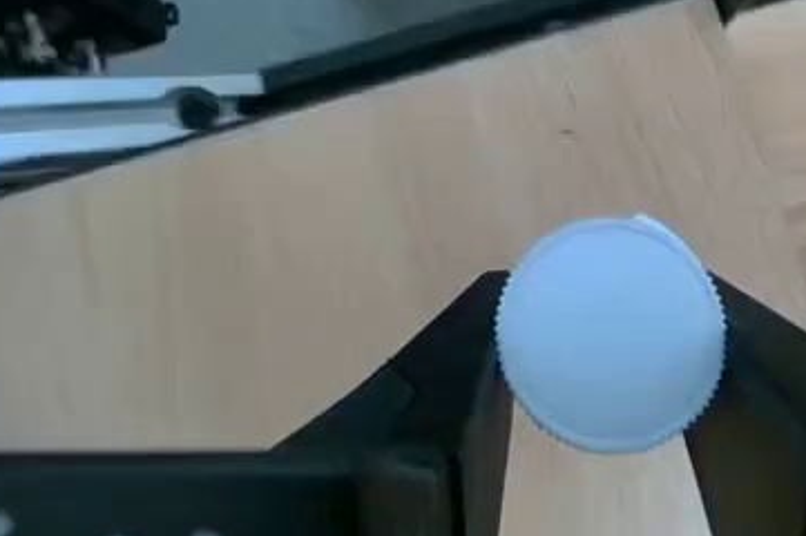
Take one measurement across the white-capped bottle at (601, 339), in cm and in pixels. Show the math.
Real size ~ 2.6 cm
Edge pixels: (510, 385), (714, 283)
Size in the image = sqrt((714 - 510)**2 + (385 - 283)**2) = 228 px
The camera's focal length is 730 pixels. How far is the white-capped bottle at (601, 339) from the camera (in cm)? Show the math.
Distance from the camera = focal length * real size / size in the image = 730 * 2.6 / 228 = 8.3 cm
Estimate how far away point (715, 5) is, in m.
0.154
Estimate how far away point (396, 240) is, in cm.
14.9
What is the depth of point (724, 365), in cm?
8.2
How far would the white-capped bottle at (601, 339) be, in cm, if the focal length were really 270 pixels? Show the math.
Distance from the camera = focal length * real size / size in the image = 270 * 2.6 / 228 = 3.1 cm
